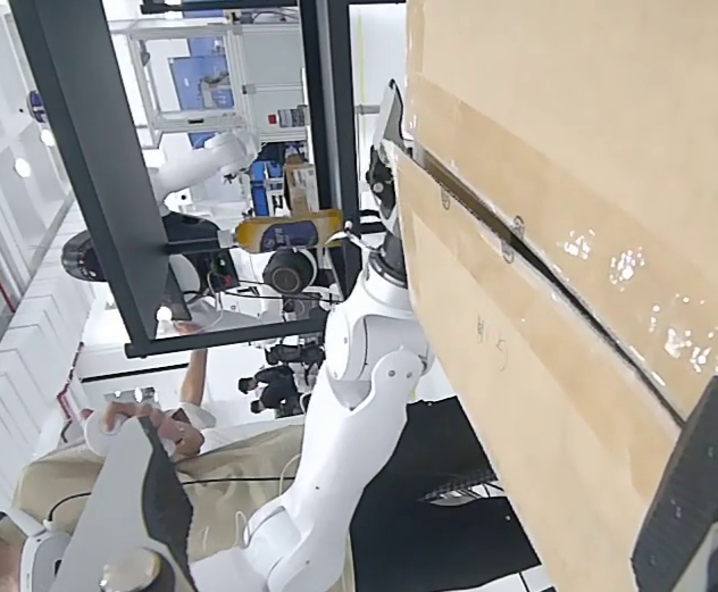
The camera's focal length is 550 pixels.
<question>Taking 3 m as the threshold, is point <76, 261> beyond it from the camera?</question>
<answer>no</answer>
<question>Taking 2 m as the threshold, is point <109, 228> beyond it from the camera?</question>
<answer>no</answer>
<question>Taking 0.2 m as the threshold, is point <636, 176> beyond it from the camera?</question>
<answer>no</answer>
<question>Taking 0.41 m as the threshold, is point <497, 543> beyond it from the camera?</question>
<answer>yes</answer>
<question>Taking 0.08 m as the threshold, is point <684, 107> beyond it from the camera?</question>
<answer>yes</answer>
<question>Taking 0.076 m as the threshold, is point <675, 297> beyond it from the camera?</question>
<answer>yes</answer>
